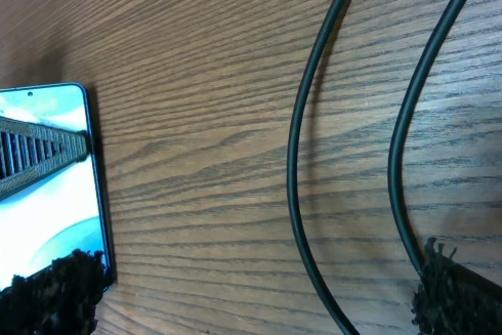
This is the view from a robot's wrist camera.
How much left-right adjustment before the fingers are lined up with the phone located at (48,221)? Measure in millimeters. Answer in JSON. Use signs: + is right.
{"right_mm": -164}
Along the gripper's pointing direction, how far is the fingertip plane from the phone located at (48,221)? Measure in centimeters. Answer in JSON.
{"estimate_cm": 13.2}
